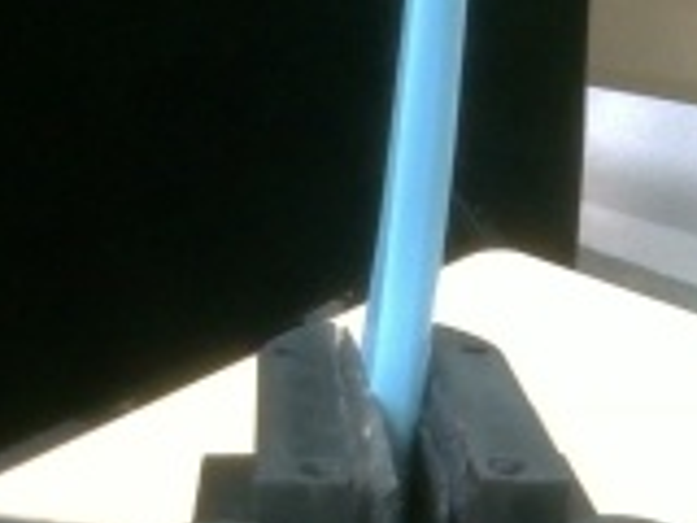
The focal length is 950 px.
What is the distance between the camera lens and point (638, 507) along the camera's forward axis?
400 millimetres

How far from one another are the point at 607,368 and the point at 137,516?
0.252 meters

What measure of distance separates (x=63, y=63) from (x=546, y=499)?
2.731ft

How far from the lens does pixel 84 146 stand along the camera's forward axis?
0.870 m

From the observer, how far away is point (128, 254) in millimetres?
925

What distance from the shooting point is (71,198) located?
2.863 ft

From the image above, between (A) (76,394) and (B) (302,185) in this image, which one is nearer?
(A) (76,394)

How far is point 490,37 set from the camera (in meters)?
1.228

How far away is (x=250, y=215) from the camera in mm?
1010

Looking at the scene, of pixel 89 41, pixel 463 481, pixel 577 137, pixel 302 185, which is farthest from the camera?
pixel 577 137

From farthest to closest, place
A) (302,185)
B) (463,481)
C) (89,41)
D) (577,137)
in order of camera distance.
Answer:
(577,137)
(302,185)
(89,41)
(463,481)

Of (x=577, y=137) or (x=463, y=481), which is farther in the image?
(x=577, y=137)

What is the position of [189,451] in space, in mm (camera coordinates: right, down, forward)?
(-79, 93, 455)

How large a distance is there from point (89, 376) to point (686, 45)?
1.282 meters

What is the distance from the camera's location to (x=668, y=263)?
6.593 feet

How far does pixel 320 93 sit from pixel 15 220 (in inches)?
14.26

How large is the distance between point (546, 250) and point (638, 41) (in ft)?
1.885

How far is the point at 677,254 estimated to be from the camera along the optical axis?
204.4cm

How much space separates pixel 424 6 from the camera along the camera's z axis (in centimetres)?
8.8

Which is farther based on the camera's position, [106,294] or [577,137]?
[577,137]

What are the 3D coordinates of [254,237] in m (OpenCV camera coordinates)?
(-0.102, -0.024, 1.020)

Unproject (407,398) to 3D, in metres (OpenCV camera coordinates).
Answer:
(0.006, 0.014, 0.093)

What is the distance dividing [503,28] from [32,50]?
638 millimetres
